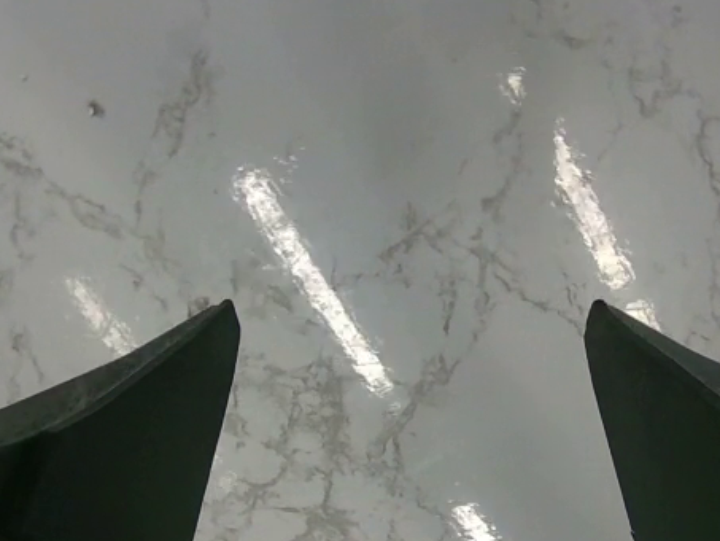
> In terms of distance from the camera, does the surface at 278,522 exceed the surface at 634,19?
Yes
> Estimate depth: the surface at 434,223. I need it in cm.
22.7 cm
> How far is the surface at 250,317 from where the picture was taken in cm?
25.2 cm
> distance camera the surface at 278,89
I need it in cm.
21.7 cm
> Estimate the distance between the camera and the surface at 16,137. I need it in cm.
23.7 cm
